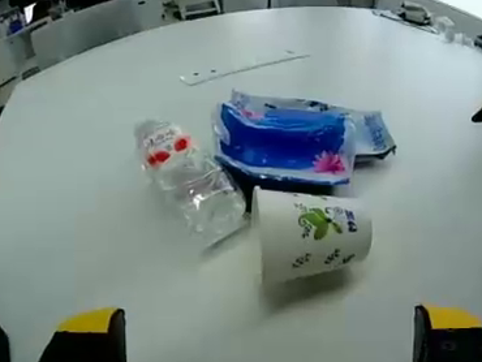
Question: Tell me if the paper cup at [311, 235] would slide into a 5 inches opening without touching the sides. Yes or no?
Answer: yes

